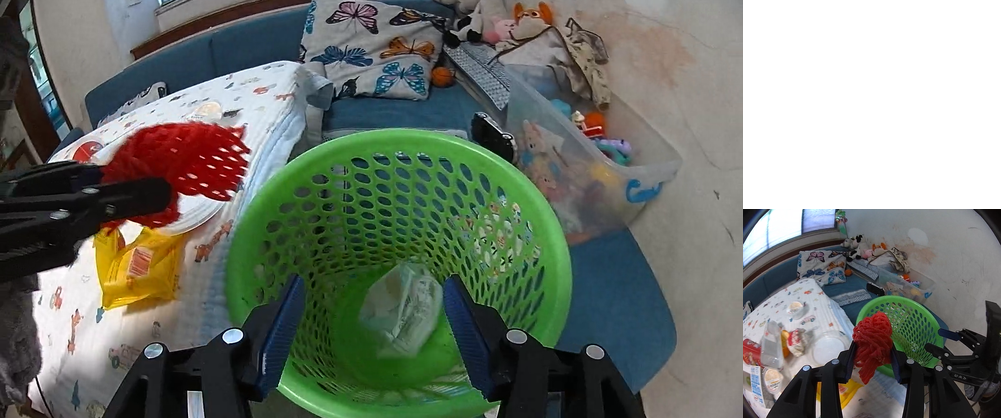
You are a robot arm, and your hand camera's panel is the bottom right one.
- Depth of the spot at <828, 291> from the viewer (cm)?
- 84.4cm
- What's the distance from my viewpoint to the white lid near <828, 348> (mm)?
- 201mm
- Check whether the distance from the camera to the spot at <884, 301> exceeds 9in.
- yes
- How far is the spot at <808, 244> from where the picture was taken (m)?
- 0.992m
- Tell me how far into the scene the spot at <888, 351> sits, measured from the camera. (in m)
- 0.098m
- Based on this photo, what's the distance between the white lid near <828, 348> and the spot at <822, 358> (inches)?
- 1.1in
